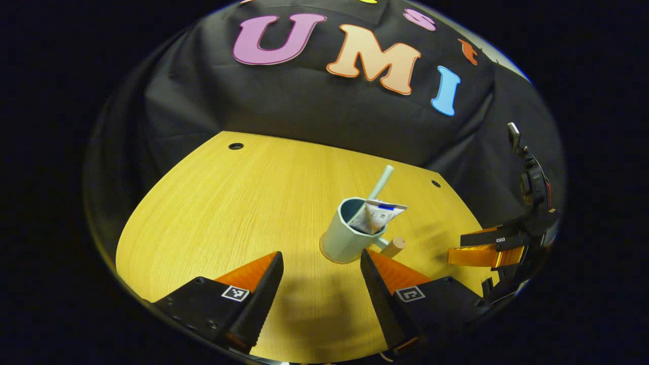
The z-distance from the camera to the spot at pixel [202, 154] is 0.358 m.
Of the spot at pixel [386, 161] and the spot at pixel [246, 79], the more remote from the camera is the spot at pixel [386, 161].
The photo places the spot at pixel [190, 158] at a depth of 0.325 m.
Along the camera's viewing axis, the spot at pixel [397, 104] is 0.503 m out.
From the spot at pixel [397, 104] to the spot at pixel [211, 209] it is 0.674 m.
